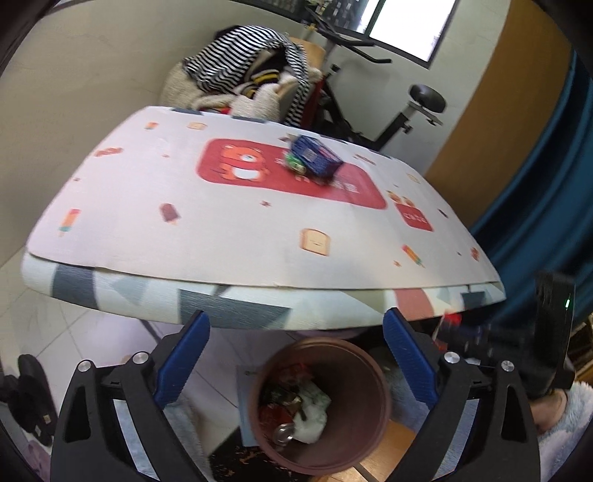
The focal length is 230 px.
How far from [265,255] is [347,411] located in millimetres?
413

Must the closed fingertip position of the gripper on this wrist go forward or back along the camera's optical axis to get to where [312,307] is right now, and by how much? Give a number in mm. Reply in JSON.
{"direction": "forward", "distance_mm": 118}

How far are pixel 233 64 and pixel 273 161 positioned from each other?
62.2cm

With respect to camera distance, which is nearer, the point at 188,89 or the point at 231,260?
the point at 231,260

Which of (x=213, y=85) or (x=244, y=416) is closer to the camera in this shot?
(x=244, y=416)

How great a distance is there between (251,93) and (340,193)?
60.1 centimetres

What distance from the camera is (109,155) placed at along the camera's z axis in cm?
29.8

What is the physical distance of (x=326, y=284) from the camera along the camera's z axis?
0.884 ft

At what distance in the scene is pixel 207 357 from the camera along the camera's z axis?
1.923 ft

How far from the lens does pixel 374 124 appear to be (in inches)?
48.23

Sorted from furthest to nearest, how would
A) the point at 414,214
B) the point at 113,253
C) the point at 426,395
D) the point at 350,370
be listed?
the point at 414,214, the point at 350,370, the point at 113,253, the point at 426,395

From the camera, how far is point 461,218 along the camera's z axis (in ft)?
2.357

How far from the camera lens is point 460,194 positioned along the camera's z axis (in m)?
0.684

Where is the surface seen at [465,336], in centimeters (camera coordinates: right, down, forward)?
(16.9, 8.9, 16.6)

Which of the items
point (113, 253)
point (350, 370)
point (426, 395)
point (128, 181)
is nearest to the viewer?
point (426, 395)

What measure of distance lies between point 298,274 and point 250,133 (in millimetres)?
398

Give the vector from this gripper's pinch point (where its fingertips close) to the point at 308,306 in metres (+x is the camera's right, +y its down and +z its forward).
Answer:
(0.015, 0.032, 0.117)

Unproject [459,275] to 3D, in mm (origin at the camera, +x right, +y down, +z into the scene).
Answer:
(334, 59, 372)

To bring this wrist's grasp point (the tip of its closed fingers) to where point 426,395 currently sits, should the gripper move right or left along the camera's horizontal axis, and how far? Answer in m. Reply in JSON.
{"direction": "right", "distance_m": 0.049}

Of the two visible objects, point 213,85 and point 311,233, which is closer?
point 311,233

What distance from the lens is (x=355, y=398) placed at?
0.401m

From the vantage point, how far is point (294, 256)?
283 mm

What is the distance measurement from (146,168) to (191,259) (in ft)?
0.687

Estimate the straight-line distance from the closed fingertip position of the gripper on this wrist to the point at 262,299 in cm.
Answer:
11.2

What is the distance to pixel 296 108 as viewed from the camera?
0.759 meters

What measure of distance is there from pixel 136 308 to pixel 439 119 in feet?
4.946

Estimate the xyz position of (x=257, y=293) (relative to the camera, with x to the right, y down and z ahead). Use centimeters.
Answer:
(-3.9, 5.0, 23.7)
